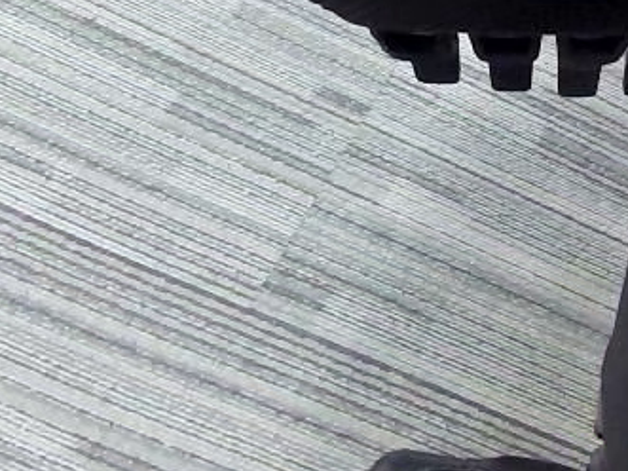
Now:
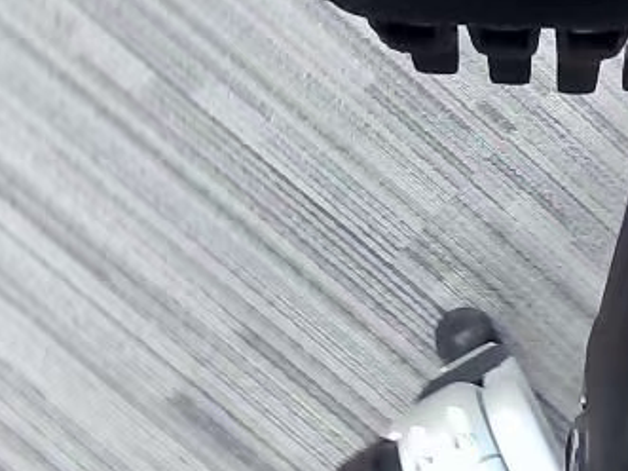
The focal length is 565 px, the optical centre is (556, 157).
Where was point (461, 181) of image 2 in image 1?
[317, 186]
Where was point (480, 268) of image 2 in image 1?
[368, 281]
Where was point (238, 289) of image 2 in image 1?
[58, 397]
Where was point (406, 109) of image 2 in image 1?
[225, 121]
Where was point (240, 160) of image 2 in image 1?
[22, 240]
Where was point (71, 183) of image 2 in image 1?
out of view
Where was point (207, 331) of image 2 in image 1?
[33, 459]
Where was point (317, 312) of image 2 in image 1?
[170, 395]
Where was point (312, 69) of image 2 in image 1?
[90, 106]
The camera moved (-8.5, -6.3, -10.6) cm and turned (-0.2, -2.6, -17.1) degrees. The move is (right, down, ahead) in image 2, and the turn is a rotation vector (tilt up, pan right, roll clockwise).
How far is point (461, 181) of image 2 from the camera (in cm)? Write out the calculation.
Match in image 1: (317, 186)
Lens distortion: small
Without the rotation = (317, 186) rotated by (0.2, 2.6, 17.1) degrees = (349, 117)
Shift in x = 349 − 461 = -112 px
Pixels from centre = 349 − 556 = -207 px
Depth = (focal length × move right − pixels from centre × move ahead) ÷ shift = (565 × (-8.5) − (-207) × (-10.6)) ÷ (-112) = (-4802.5 − 2194.2) ÷ (-112) = -6996.7 ÷ (-112) = 62.5 cm
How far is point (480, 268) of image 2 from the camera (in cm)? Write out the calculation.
Match in image 1: (368, 281)
Lens distortion: small
Without the rotation = (368, 281) rotated by (0.2, 2.6, 17.1) degrees = (369, 221)
Shift in x = 369 − 480 = -111 px
Pixels from centre = 369 − 556 = -187 px
Depth = (focal length × move right − pixels from centre × move ahead) ÷ shift = (565 × (-8.5) − (-187) × (-10.6)) ÷ (-111) = (-4802.5 − 1982.2) ÷ (-111) = -6784.7 ÷ (-111) = 61.1 cm
